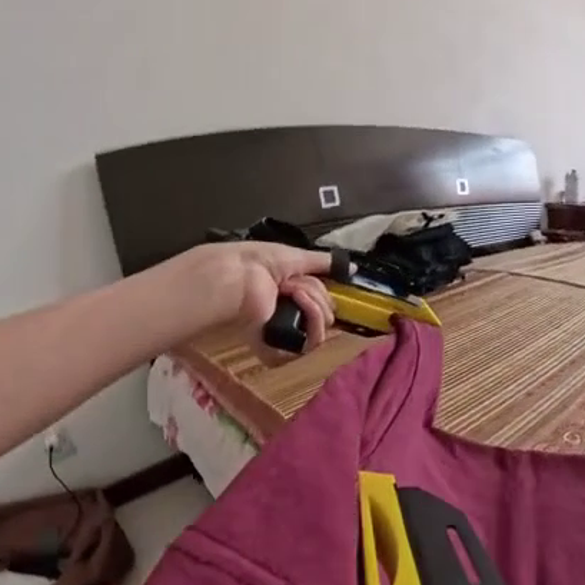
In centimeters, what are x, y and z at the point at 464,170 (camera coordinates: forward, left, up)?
(186.9, -79.9, 63.3)

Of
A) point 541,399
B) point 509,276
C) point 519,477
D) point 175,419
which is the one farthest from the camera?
point 509,276

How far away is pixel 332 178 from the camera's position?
1528mm

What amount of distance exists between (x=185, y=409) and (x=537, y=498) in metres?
0.703

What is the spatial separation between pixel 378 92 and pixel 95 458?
180.4 centimetres

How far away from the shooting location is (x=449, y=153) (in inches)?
71.65

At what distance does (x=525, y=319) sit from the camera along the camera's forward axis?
877mm

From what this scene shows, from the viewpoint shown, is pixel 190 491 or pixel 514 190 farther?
pixel 514 190

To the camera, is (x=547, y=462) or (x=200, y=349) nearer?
(x=547, y=462)

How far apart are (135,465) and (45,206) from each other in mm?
948

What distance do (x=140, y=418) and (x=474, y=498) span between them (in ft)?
4.185

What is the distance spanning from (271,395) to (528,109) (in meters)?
2.424

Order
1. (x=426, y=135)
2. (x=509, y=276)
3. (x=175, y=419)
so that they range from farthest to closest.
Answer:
(x=426, y=135) → (x=509, y=276) → (x=175, y=419)

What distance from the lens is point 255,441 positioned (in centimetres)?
58.9

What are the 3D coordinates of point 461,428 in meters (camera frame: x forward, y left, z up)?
(0.515, -0.241, -0.184)

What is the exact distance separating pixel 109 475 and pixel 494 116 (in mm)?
2491

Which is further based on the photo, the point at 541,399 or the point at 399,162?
the point at 399,162

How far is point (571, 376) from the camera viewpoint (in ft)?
1.919

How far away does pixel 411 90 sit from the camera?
1.728m

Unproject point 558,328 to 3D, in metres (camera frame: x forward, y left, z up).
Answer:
(0.800, -0.604, -0.046)

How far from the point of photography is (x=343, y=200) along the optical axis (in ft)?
5.088

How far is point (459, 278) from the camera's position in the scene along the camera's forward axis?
1.304 meters

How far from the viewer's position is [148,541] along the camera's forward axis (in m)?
1.184
